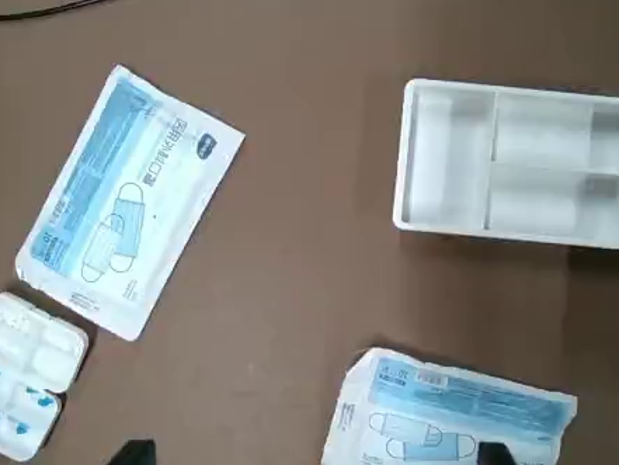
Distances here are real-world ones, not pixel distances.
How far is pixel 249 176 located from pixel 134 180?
0.12 metres

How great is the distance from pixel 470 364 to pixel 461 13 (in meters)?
0.36

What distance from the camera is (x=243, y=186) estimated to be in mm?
572

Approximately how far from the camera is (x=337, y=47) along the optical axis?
0.56m

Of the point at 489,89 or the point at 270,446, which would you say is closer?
the point at 489,89

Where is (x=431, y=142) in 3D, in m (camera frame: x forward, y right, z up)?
(0.554, 0.124, 0.091)

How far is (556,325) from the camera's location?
0.55 meters

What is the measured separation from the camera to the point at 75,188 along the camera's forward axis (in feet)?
1.88

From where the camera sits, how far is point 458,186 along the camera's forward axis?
552 millimetres

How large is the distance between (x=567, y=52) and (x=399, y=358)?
0.35 metres

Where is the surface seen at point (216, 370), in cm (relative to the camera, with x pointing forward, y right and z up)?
(57.6, -9.8, -14.6)

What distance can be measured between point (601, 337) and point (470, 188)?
0.21 metres

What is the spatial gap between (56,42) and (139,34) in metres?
0.09

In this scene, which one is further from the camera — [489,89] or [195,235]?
[195,235]

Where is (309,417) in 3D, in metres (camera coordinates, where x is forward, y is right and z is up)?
(0.568, 0.000, -0.197)

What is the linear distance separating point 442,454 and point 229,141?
0.39 meters

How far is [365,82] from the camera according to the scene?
56.1cm

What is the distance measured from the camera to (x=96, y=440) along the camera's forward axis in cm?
58.7

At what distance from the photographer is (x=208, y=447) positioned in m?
0.58

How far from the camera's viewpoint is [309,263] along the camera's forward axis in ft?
1.86
